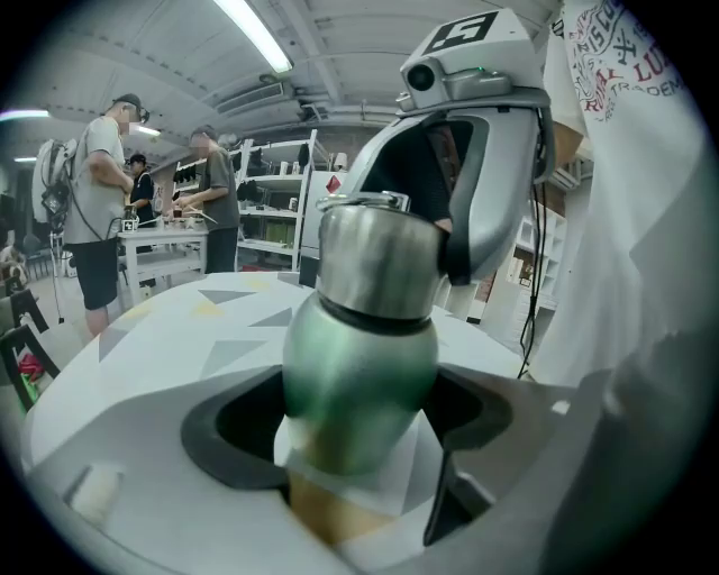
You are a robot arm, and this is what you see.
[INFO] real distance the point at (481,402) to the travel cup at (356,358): 9.9 cm.
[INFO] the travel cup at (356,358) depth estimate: 8.2 cm.
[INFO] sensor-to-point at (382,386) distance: 8.2 cm.
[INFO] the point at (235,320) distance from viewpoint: 19.7 cm.
